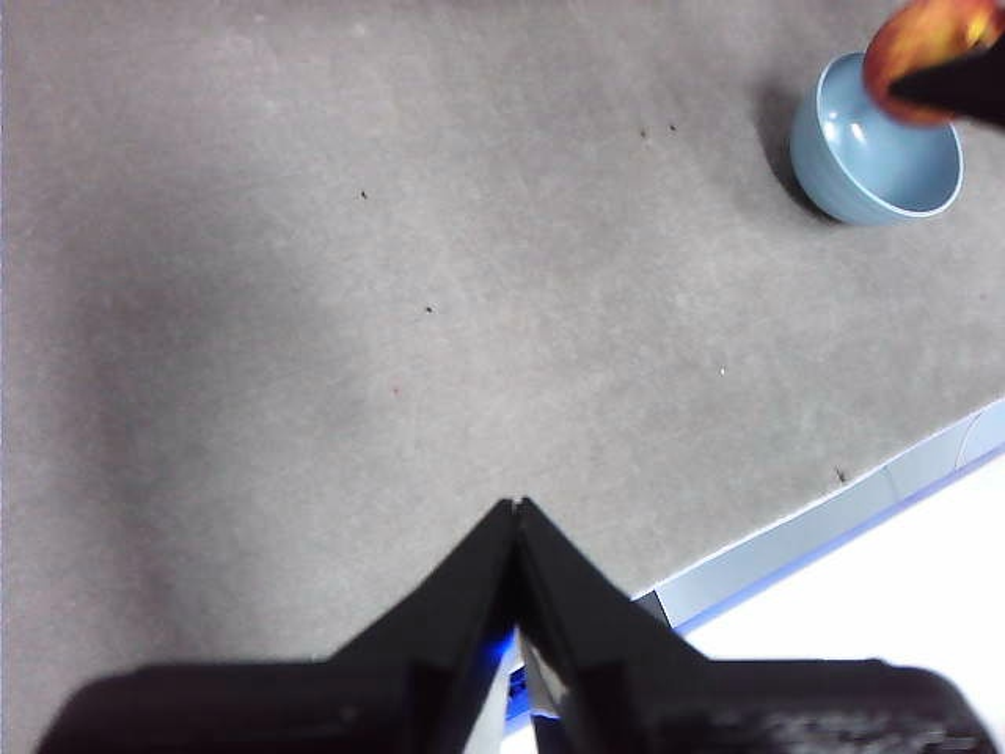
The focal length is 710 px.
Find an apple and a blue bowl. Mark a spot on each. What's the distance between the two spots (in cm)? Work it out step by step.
Apple: at (930, 32), depth ≈ 35.2 cm
Blue bowl: at (870, 168), depth ≈ 50.5 cm
Offset across the image ≈ 5.2 cm
Depth offset = 50.5 − 35.2 = 15.3 cm
Total distance = √(offset across the image² + depth offset²) = √(5.2² + 15.3²) = 16.2 cm
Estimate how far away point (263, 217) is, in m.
0.366
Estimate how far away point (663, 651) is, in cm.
8.0
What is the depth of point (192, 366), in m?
0.336
